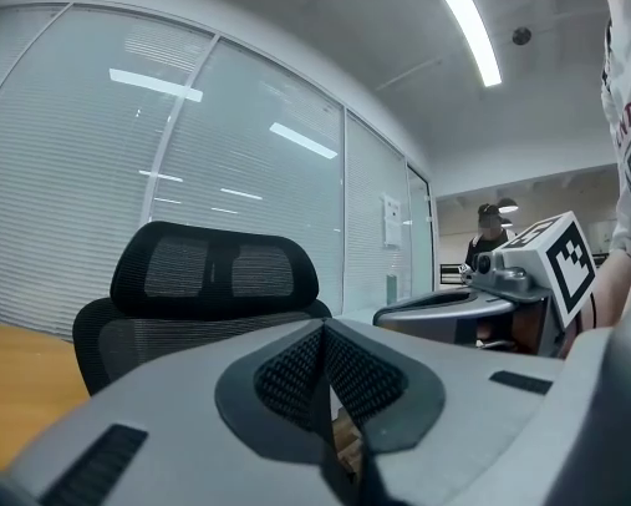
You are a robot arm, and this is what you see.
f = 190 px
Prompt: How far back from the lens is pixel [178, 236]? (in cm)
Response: 28.8

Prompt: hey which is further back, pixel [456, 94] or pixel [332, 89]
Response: pixel [456, 94]

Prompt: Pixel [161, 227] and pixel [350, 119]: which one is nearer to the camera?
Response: pixel [161, 227]

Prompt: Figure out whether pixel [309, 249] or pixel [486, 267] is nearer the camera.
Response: pixel [486, 267]

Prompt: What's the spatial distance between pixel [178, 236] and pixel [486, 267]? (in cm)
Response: 42.7

